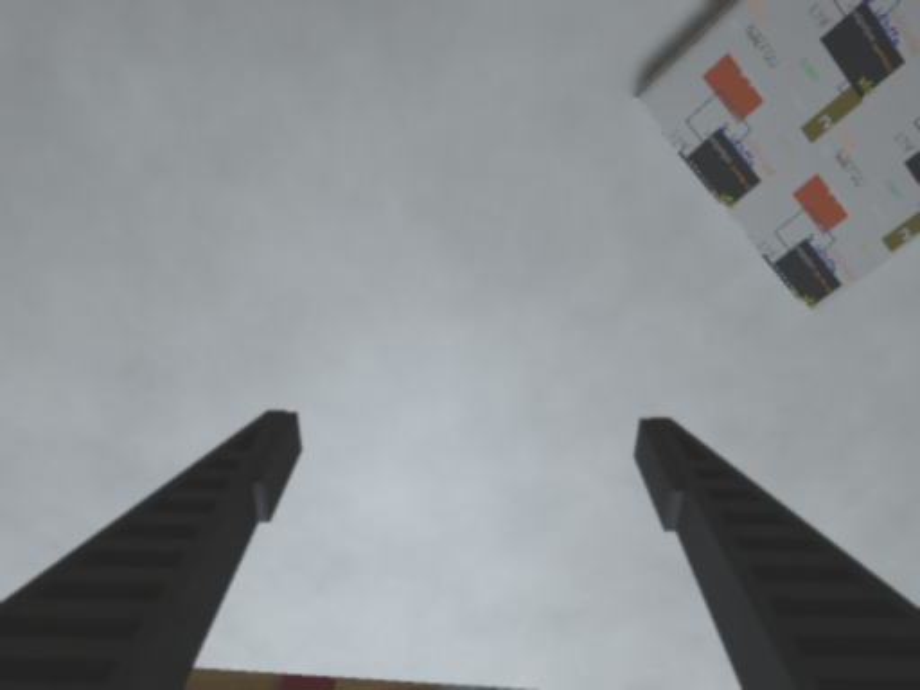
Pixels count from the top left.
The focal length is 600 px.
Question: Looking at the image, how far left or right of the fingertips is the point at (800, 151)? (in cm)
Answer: It's 13.3 centimeters to the right.

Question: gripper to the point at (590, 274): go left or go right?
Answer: Right, as far as I can tell.

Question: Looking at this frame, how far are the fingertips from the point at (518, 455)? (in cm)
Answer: I'd put it at 21.3 centimeters.

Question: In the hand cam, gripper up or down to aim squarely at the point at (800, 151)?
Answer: Go up to aim at the point at (800, 151).

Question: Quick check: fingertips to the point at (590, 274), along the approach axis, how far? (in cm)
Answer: Approx. 17.0 centimeters.

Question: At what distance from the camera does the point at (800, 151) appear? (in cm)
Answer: The camera is 24.0 centimeters from the point at (800, 151).

